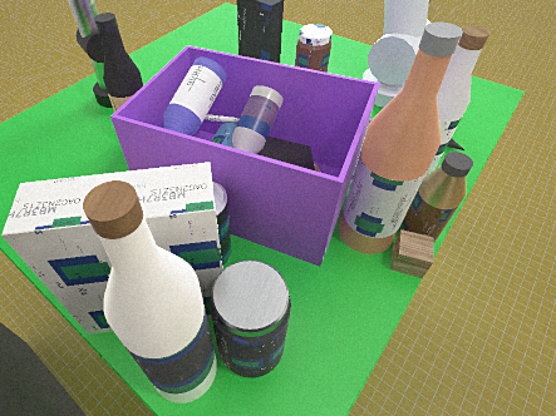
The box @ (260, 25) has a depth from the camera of 28.7 inches.
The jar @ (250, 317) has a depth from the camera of 13.2 inches.
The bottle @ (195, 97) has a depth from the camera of 19.5 inches.
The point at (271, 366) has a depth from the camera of 16.5 inches.
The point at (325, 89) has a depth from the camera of 21.4 inches.
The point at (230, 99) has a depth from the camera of 24.3 inches.
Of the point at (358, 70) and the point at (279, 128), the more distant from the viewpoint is the point at (358, 70).
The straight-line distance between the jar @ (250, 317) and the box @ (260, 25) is 23.9 inches.
